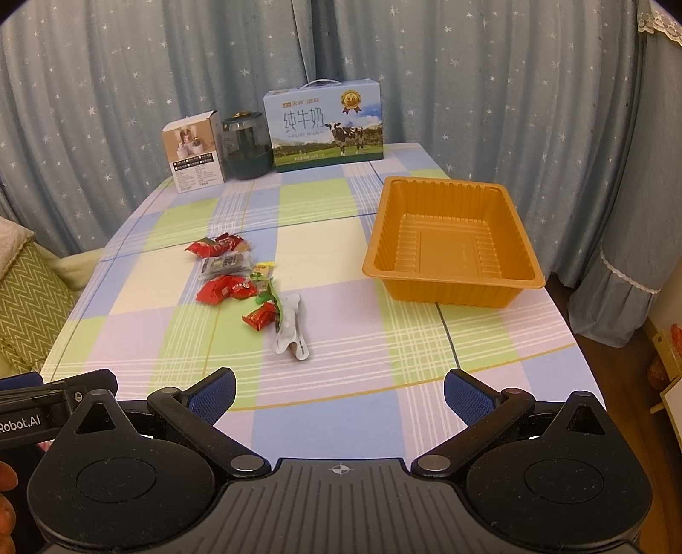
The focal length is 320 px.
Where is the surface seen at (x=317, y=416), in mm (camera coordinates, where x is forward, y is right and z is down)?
(302, -23, 121)

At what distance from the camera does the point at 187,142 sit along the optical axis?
65.8 centimetres

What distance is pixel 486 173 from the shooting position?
3.428 feet

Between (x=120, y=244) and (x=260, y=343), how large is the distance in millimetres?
490

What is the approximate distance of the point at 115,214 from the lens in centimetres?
97.8

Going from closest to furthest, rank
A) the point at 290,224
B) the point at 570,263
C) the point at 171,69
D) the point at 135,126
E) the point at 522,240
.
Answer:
the point at 522,240
the point at 290,224
the point at 171,69
the point at 135,126
the point at 570,263

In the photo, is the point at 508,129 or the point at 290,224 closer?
the point at 290,224

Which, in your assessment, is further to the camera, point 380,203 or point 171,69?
point 171,69

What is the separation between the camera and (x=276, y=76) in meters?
0.699

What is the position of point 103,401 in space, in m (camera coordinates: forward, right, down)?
(0.066, -0.065, 0.029)

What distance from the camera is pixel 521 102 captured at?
2.766 ft

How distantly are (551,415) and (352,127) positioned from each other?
75.7cm

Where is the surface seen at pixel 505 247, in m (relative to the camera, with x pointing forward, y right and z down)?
(0.423, 0.242, -0.069)

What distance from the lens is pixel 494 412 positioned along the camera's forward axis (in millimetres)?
74

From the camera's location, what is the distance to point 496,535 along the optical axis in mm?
35

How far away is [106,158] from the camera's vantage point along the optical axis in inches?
31.79

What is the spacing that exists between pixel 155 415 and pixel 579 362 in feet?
1.341

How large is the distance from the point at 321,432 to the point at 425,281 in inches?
7.51

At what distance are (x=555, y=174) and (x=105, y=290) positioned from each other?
1.416 metres

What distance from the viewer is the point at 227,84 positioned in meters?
0.777

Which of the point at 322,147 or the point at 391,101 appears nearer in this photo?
the point at 322,147

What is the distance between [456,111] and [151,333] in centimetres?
99.8

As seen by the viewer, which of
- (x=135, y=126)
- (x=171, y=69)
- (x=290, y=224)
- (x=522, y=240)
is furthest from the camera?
(x=135, y=126)
